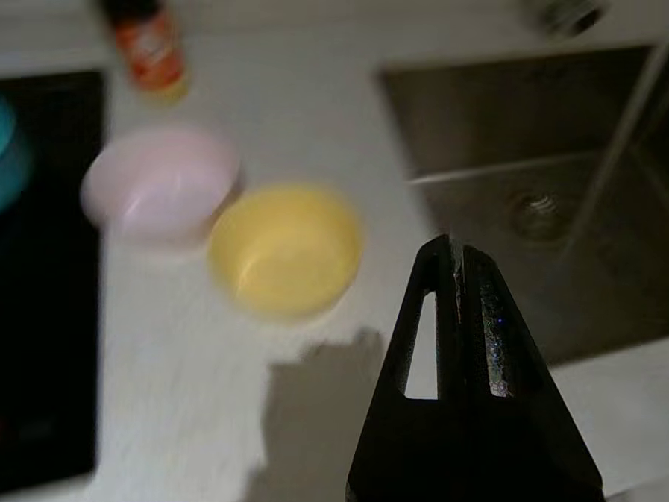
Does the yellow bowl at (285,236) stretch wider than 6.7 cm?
yes
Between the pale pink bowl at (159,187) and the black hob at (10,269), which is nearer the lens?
The black hob is closer.
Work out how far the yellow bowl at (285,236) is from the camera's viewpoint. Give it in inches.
Estimated at 17.5 in.
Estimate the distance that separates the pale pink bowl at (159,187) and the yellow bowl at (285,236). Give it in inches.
I'd say 5.5 in.
